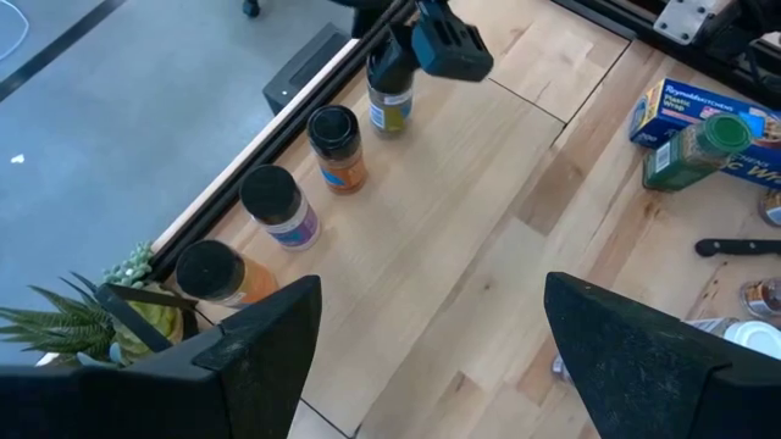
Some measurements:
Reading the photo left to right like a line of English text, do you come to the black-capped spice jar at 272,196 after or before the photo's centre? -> Before
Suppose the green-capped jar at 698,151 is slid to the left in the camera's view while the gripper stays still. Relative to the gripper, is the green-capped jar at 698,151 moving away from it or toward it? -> Toward it
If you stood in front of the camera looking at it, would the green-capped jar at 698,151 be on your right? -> No
